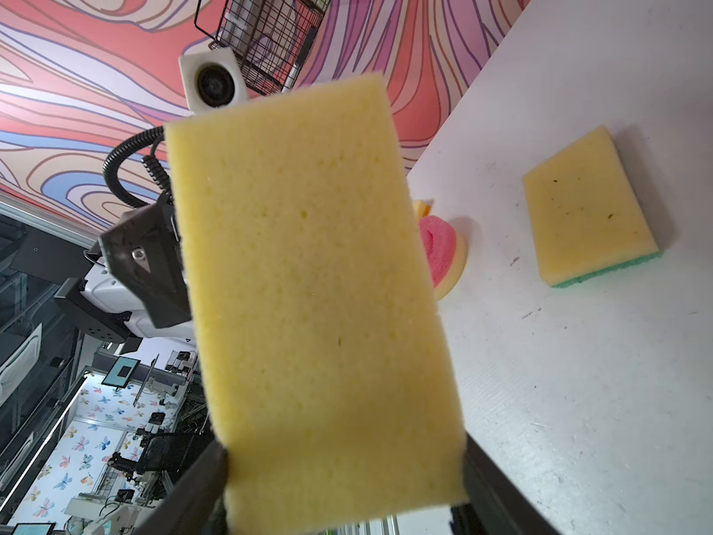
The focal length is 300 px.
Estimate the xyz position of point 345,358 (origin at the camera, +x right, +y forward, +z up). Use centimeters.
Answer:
(-0.3, 8.4, -2.4)

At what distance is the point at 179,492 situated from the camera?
6.5 cm

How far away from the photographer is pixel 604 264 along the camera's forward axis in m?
0.230

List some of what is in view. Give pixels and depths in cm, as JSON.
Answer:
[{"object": "round pink sponge", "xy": [440, 255], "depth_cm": 35.7}]

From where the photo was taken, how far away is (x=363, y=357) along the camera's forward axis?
3.29 inches

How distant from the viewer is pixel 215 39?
0.468 metres

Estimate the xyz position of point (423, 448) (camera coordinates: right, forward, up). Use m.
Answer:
(0.018, 0.082, -0.045)

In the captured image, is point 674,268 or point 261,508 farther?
point 674,268

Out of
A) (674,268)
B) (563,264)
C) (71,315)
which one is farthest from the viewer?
(71,315)

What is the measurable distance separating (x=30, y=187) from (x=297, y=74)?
56.5 cm

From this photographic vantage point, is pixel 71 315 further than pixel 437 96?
No

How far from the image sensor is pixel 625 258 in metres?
0.221

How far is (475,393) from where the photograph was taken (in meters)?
0.287

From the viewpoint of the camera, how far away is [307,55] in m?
0.512

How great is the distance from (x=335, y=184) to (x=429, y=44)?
1.898 feet

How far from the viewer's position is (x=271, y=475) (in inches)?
3.15

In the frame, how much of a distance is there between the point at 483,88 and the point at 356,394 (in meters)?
0.544

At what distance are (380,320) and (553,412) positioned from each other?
0.716ft
